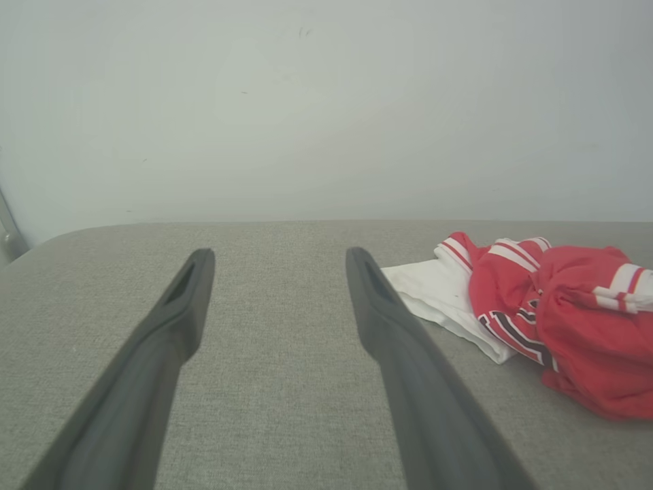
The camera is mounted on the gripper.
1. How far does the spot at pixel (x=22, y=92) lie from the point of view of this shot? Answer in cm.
53.1 centimetres
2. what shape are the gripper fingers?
they're long and narrow, with rounded tips.
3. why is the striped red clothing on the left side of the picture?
it's actually on the right side of the picture, not the left.
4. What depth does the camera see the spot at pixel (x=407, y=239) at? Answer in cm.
43.0 centimetres
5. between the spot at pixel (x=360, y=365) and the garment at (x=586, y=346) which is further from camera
the spot at pixel (x=360, y=365)
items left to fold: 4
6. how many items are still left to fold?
4 items
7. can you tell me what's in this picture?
two grey gripper fingers reach over a grey fabric-like surface with a crumpled bunch of red and white clothing on the right and a pale wall behind.
